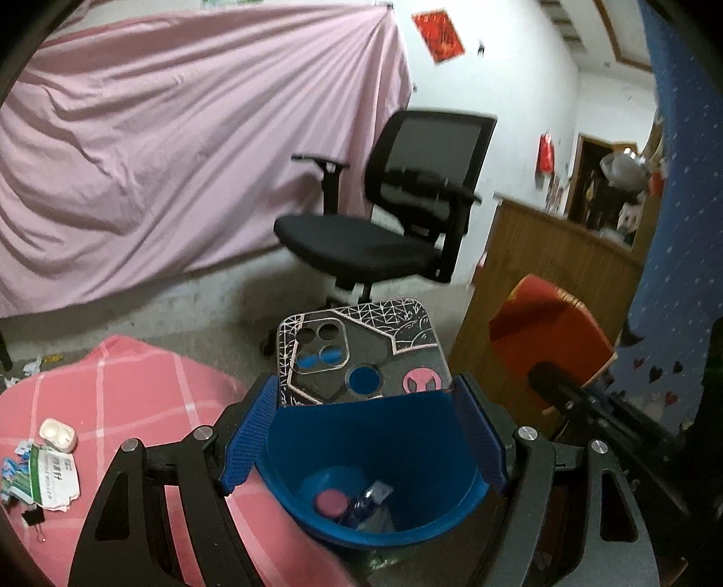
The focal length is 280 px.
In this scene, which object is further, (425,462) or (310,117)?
(310,117)

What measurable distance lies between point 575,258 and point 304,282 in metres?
1.051

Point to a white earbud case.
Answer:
[58, 434]

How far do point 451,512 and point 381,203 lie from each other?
1026mm

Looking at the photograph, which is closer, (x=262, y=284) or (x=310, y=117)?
(x=310, y=117)

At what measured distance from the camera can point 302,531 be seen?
15.7 cm

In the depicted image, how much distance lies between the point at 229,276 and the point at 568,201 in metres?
3.645

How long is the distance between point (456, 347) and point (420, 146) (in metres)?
0.694

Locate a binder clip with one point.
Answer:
(33, 519)

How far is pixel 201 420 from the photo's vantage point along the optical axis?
0.656 feet

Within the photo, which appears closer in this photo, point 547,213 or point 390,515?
point 390,515

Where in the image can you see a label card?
[52, 478]

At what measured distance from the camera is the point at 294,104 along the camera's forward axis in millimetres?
788

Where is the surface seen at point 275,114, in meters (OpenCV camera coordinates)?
(-0.306, -0.672, 0.775)

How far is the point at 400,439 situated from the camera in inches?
15.92

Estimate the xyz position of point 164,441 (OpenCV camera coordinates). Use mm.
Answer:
(-165, 114, 166)

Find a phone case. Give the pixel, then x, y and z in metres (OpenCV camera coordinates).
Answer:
(361, 350), at (0.000, 0.020, 0.122)

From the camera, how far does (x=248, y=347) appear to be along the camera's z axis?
1.015 metres

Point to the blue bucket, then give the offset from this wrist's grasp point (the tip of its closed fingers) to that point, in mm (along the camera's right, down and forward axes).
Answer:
[460, 489], offset (110, 172, 116)

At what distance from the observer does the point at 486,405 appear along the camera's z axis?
0.285 feet

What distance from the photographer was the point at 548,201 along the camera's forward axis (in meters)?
2.347

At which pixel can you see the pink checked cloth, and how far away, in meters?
[135, 384], 0.209 meters

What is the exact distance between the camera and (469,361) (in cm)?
71.0
